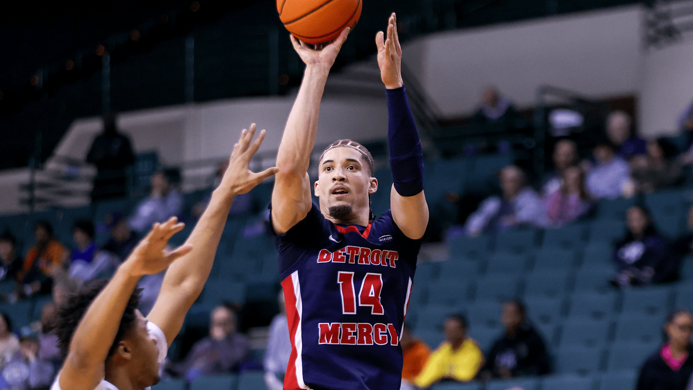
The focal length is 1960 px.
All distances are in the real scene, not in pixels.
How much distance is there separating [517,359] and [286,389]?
884 centimetres

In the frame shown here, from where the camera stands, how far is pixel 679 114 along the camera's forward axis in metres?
24.7

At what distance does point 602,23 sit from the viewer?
27.6 m

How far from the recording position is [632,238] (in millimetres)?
16876

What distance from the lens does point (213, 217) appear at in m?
5.82

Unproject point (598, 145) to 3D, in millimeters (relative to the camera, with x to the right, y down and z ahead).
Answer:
(2677, -526, 20766)

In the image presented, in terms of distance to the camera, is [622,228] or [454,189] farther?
[454,189]

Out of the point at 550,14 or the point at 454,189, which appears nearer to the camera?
the point at 454,189

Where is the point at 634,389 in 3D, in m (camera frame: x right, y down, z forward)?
(1.98, 1.34, 13.44)

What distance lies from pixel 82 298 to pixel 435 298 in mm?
13122

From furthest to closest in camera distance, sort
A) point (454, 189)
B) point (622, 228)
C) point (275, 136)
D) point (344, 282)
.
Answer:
point (275, 136), point (454, 189), point (622, 228), point (344, 282)

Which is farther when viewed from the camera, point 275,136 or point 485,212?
point 275,136

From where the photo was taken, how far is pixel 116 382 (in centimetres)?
510

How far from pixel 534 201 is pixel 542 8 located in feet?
34.7

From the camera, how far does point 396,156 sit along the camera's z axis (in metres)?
6.18

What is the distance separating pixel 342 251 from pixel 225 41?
78.6 feet

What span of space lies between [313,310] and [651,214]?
12.6 metres

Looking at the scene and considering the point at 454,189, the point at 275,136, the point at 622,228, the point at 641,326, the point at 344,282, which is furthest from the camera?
the point at 275,136

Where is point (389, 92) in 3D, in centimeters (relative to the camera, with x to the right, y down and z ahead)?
(14, -33, 625)

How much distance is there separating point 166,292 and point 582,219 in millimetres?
13184

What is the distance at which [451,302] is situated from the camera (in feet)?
58.9

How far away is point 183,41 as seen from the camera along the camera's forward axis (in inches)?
1197

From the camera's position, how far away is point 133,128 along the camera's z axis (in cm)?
3003
